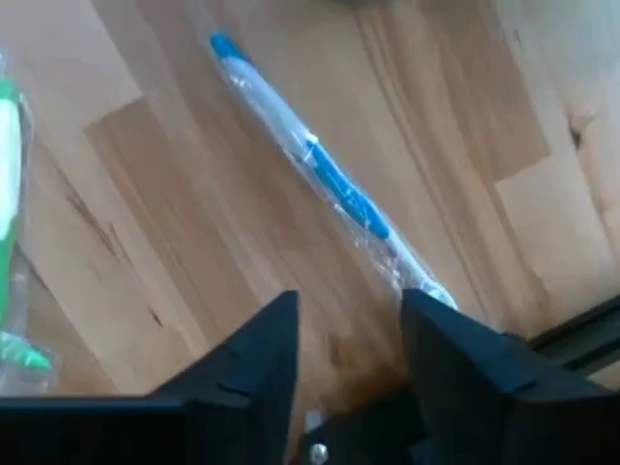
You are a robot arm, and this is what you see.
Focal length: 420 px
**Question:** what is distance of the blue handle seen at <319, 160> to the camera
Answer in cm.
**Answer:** 18.6 centimeters.

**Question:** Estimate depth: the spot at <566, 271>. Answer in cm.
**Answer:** 21.0 centimeters.

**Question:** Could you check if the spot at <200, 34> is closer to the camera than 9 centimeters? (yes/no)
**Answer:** No.

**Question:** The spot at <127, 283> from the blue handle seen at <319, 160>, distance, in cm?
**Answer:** 10.9 centimeters.

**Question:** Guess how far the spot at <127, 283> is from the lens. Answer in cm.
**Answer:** 20.2 centimeters.

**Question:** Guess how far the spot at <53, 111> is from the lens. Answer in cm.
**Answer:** 18.7 centimeters.

